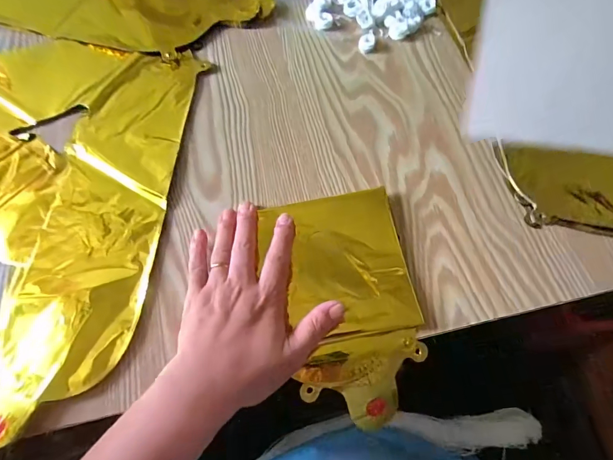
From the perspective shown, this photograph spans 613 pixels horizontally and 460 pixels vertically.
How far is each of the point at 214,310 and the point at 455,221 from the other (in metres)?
0.225

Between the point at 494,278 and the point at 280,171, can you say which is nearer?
the point at 494,278

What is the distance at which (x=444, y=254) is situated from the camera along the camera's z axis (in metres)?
0.323

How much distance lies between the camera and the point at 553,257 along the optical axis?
0.324 m

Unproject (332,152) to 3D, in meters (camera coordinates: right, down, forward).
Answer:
(0.026, -0.077, 0.367)

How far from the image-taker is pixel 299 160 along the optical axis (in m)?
0.362

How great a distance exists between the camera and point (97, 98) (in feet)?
1.253

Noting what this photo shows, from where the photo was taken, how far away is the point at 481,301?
307 mm

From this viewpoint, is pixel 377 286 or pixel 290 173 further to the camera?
pixel 290 173

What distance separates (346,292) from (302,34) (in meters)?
0.308

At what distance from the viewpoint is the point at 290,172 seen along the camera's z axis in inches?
14.07

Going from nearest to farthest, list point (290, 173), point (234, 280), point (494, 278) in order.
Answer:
point (234, 280), point (494, 278), point (290, 173)

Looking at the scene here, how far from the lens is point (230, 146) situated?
37.0 cm

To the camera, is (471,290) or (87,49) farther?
(87,49)

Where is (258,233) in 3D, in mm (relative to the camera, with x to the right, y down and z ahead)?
(-43, 3, 327)

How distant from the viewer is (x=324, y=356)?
29.3 centimetres

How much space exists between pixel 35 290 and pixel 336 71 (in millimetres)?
360

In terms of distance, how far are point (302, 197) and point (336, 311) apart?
118mm

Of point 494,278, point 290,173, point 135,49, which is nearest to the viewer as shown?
point 494,278

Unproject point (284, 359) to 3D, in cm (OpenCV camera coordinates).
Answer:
(-1.6, 9.2, 26.0)

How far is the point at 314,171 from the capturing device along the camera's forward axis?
1.174 feet

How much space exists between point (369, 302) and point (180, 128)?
25.3 centimetres

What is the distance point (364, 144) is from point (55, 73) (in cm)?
34.4
